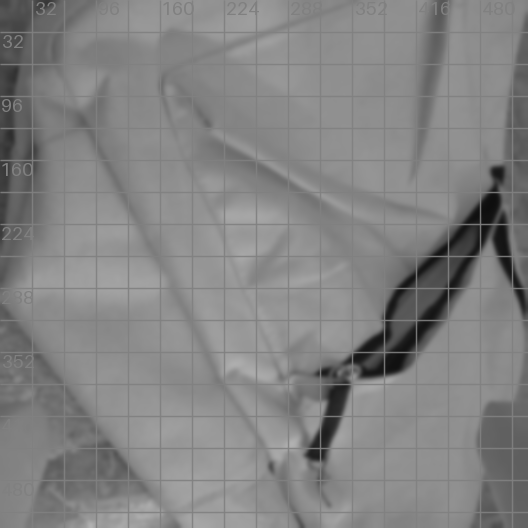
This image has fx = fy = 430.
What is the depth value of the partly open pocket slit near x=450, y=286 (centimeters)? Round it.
27
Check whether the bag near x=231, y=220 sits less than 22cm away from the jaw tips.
Yes.
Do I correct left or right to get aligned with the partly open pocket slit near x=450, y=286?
right
